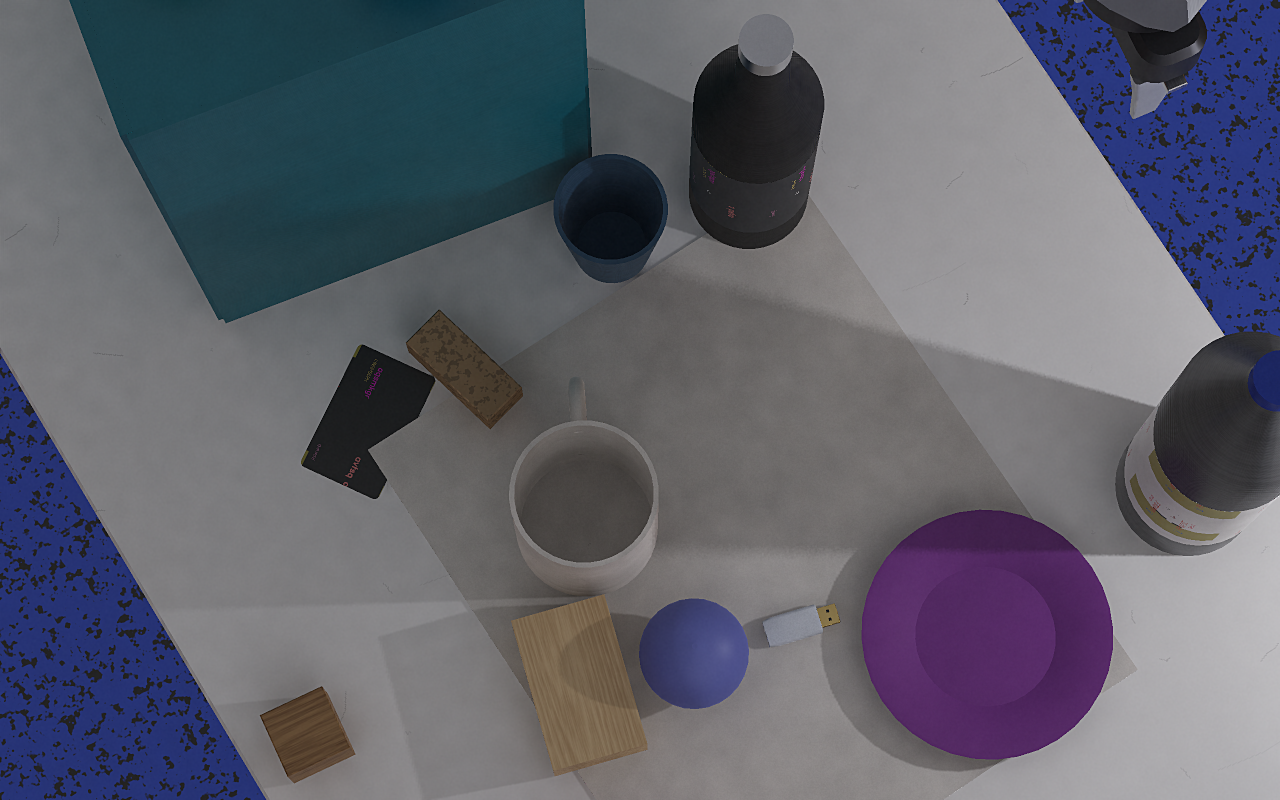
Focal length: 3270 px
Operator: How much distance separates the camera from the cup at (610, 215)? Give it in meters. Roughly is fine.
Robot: 2.1 m
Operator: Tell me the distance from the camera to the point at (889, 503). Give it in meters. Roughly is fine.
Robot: 2.0 m
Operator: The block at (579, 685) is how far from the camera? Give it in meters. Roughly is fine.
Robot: 2.0 m
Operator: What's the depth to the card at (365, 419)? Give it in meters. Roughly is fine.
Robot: 2.0 m
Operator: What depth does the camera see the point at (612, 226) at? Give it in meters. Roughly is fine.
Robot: 2.1 m
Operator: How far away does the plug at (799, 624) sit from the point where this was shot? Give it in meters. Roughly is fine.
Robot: 2.0 m
